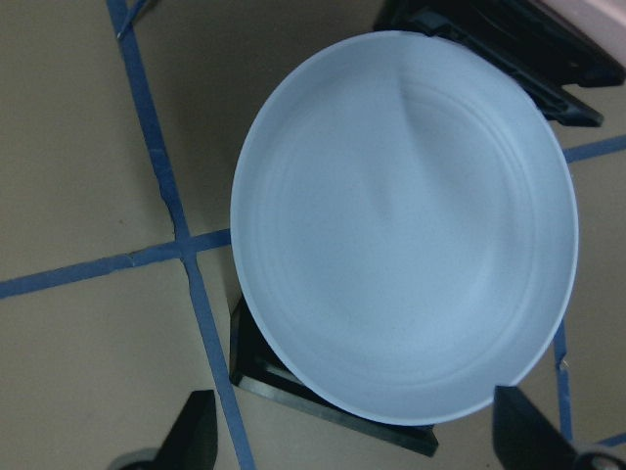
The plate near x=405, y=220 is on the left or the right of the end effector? right
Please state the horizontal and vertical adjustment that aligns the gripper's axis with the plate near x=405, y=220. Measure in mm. 38 mm right; 55 mm up
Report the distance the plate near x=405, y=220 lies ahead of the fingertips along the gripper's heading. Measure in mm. approx. 108 mm
